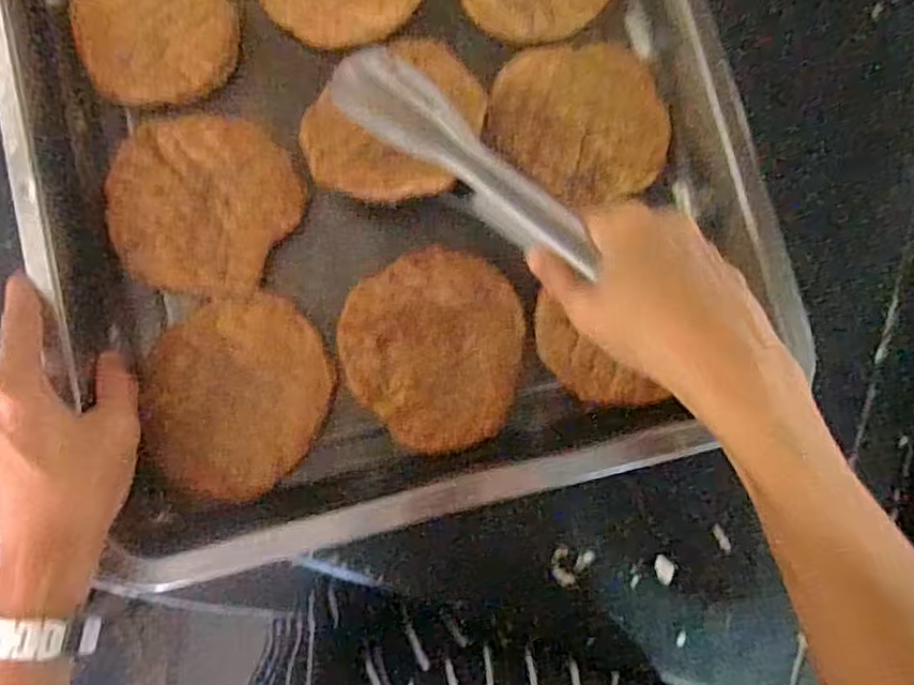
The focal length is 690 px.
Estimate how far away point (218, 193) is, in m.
0.39
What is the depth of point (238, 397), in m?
0.38
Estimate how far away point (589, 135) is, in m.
0.40
